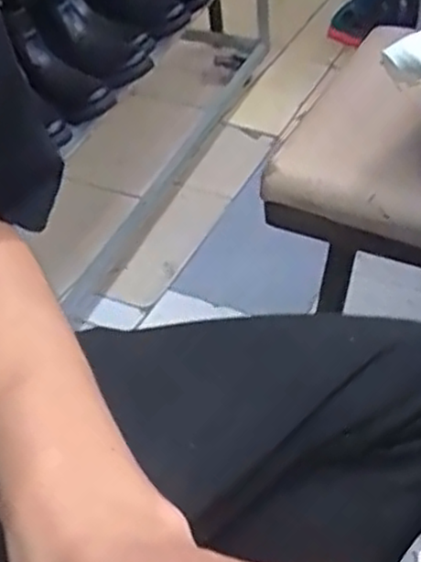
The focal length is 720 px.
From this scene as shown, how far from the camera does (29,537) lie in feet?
0.636

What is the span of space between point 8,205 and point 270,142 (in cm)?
154.7

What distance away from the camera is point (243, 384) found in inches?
18.42

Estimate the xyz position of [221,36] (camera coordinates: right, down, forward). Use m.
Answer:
(0.043, -0.645, 2.079)

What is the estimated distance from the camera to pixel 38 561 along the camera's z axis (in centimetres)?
18.7

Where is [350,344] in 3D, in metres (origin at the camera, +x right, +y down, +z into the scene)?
(0.086, 0.040, 0.434)

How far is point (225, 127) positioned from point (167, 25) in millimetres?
445

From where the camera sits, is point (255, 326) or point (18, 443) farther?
point (255, 326)

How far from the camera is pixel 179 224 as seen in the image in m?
1.629

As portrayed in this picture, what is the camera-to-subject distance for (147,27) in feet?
4.537

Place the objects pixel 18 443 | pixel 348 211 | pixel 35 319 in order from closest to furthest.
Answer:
pixel 18 443, pixel 35 319, pixel 348 211

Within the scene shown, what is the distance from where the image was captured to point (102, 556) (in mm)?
182

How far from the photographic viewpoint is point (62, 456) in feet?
0.714

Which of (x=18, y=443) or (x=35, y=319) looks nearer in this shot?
(x=18, y=443)

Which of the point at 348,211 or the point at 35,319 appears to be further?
the point at 348,211

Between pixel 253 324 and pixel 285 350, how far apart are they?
28 mm

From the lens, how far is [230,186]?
5.680ft

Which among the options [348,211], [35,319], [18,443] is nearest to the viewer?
[18,443]

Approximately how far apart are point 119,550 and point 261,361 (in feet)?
0.932

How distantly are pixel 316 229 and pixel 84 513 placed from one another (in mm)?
453

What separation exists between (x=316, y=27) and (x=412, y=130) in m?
1.627

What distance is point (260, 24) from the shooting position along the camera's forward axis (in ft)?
6.390

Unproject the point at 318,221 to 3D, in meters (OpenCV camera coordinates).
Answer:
(0.092, -0.048, 0.612)
